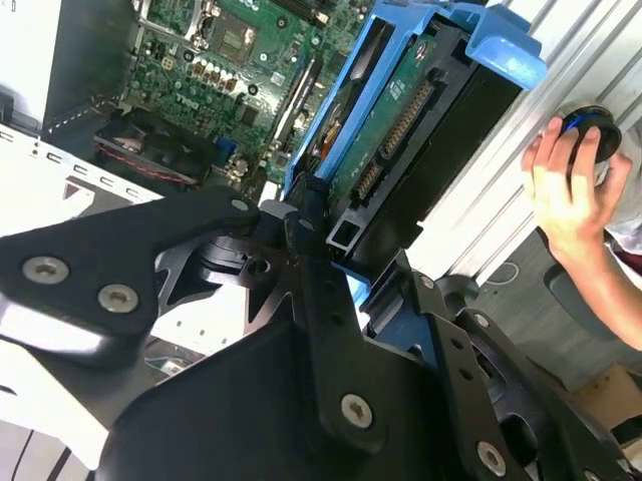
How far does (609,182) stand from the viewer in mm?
444

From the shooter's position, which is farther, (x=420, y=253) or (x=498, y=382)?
(x=420, y=253)

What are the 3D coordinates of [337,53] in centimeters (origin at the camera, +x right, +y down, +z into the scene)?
(1.9, -19.4, 41.5)

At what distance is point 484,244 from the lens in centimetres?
55.8

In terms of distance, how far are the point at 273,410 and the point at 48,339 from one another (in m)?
0.037

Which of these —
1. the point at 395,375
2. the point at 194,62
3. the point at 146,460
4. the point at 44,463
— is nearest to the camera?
the point at 146,460

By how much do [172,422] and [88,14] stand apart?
0.368 m

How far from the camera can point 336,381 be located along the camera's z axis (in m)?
0.067

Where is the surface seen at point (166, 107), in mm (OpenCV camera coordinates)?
(-174, -149, 449)

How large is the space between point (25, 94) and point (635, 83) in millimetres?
603

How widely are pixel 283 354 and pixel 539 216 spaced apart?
515 mm

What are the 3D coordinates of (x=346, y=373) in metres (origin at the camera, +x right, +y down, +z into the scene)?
(0.005, 0.024, 0.070)

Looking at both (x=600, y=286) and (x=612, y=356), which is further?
(x=612, y=356)

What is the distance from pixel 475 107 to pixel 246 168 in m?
0.385

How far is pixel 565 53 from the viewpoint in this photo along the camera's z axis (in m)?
0.428

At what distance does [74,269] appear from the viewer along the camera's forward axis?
0.221ft

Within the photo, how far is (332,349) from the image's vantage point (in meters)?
0.074

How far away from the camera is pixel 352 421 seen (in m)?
0.062

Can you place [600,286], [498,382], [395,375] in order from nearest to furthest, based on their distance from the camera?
[395,375] → [498,382] → [600,286]

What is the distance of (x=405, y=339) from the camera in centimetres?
10.7

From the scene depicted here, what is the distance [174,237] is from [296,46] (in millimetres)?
383

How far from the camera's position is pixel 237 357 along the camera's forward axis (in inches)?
2.81
